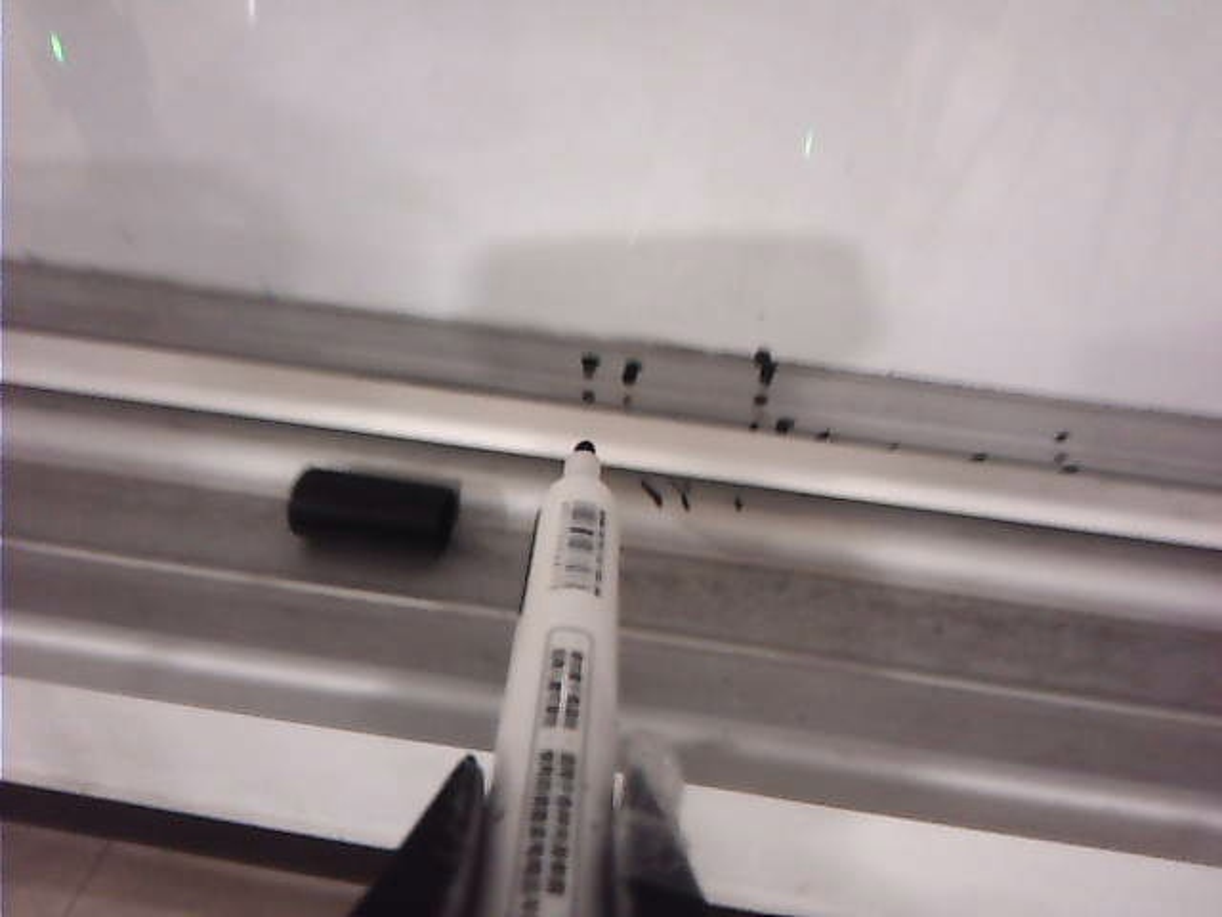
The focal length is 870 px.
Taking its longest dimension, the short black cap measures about four centimetres.
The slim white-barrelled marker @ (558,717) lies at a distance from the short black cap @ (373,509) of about nine centimetres.
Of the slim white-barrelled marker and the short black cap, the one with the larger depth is the short black cap.
